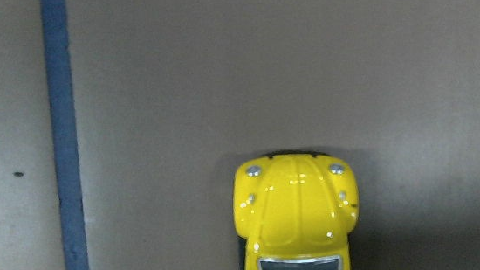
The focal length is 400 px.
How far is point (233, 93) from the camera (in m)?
0.169
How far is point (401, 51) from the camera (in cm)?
16.8
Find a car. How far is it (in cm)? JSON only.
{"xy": [294, 197], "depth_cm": 14.5}
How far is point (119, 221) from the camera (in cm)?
17.6
